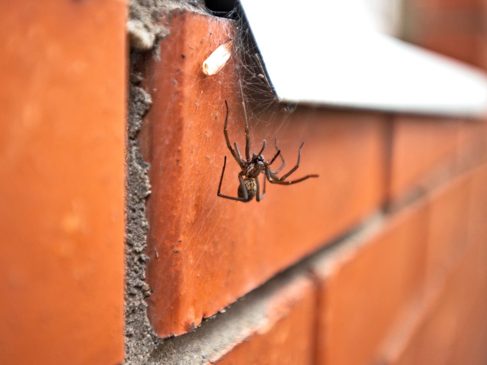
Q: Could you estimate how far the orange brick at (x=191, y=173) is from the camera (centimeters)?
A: 14.3
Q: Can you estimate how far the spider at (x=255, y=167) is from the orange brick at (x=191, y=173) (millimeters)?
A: 35
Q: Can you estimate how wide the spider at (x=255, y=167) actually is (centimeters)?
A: 2.4
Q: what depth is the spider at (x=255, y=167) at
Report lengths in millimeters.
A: 174
